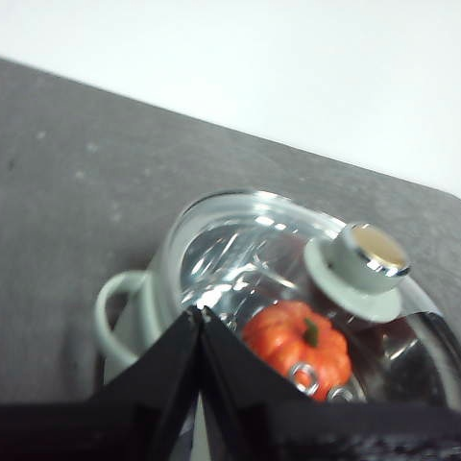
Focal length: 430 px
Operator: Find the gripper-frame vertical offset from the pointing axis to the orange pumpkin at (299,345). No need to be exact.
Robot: 4 in down.
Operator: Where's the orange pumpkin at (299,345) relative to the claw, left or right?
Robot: Right.
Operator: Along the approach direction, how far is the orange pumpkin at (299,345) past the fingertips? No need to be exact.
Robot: 6 in.
